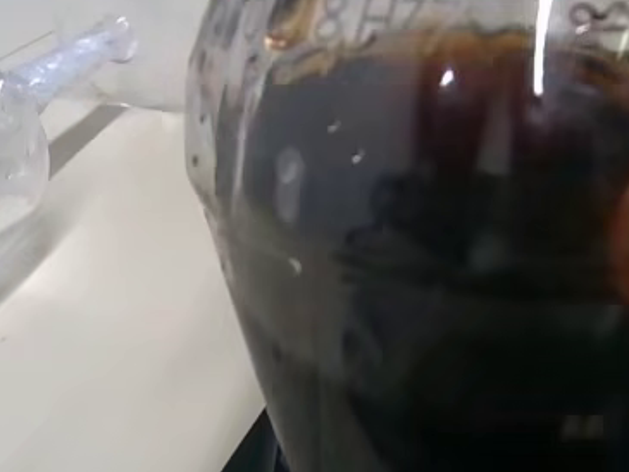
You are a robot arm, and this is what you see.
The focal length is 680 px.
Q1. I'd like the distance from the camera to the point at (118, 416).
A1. 6.8 inches

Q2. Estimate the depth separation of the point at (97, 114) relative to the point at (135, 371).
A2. 4.4 inches

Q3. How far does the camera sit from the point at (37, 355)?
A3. 7.5 inches

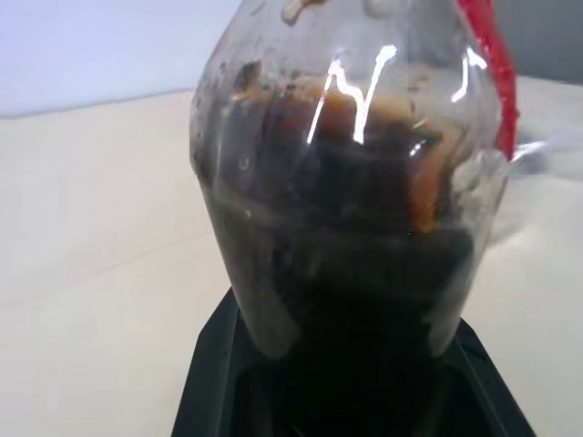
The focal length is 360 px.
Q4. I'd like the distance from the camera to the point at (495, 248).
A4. 9.5 inches

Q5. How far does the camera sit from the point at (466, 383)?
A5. 2.5 inches

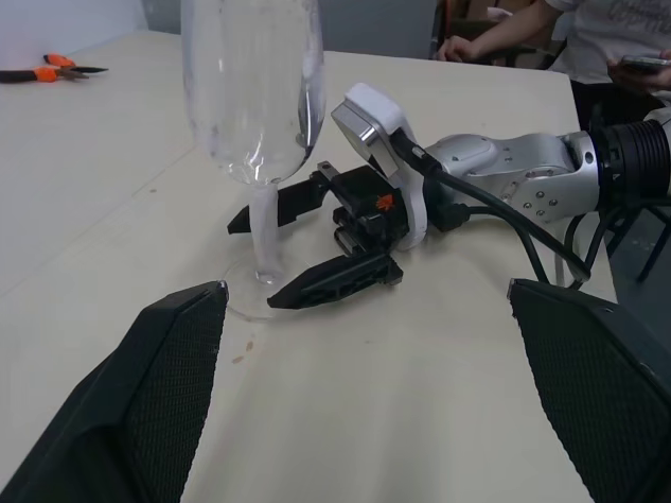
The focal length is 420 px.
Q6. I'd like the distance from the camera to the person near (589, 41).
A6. 38.2 inches

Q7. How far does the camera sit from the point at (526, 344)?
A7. 3.8 inches

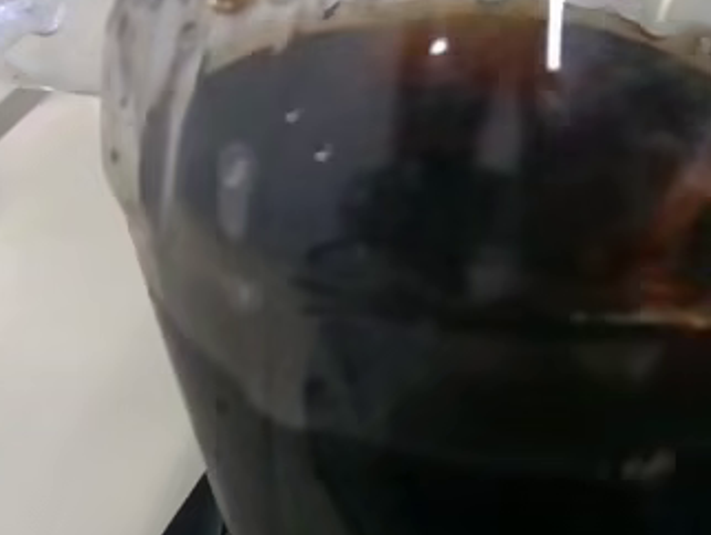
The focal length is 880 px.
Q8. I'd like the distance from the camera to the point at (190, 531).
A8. 2.9 inches

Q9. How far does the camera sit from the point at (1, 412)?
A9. 7.3 inches

